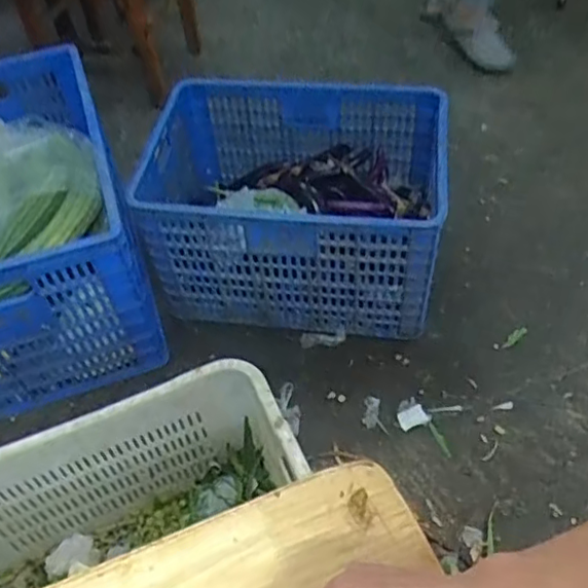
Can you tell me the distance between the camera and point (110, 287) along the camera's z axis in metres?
1.156

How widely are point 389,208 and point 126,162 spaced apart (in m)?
0.853

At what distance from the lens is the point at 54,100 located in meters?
1.472

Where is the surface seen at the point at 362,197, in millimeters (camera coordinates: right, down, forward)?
(161, -227, 1482)

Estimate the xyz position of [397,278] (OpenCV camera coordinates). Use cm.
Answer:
(20.4, -3.2, 124.1)

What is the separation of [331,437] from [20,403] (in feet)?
2.141

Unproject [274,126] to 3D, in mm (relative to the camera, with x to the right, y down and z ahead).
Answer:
(-45, -397, 1491)

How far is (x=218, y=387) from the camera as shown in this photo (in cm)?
101.9

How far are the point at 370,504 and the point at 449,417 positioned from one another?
898 millimetres

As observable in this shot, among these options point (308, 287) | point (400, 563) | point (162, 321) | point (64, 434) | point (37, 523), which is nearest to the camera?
point (400, 563)

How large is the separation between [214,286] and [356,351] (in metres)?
0.342

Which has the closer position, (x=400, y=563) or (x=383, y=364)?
(x=400, y=563)

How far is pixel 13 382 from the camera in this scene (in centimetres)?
126.2

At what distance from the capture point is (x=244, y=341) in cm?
143.0

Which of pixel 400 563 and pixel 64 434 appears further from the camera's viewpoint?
pixel 64 434

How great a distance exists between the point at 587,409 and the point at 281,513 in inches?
40.78

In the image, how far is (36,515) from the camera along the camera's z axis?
106.8cm

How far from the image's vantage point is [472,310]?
4.716 feet

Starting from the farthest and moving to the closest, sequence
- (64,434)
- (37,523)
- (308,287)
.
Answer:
(308,287) > (37,523) > (64,434)

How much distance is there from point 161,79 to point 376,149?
806mm

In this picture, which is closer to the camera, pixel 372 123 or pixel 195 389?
pixel 195 389

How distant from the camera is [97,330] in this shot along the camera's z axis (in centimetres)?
122.9

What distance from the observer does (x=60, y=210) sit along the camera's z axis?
1192 millimetres
